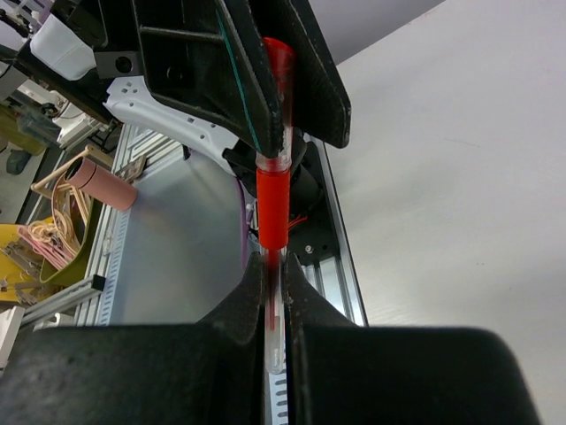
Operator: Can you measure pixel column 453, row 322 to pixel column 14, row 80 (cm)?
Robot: 77.2
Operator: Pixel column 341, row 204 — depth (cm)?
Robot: 46.6
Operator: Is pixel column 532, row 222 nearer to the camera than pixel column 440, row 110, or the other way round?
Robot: pixel column 532, row 222
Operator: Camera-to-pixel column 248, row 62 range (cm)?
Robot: 8.1
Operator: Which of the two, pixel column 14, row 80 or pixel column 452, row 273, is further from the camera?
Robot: pixel column 14, row 80
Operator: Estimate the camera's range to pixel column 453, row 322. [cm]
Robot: 32.9
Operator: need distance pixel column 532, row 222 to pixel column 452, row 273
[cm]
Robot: 8.8
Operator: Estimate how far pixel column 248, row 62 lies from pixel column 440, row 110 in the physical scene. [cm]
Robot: 43.6
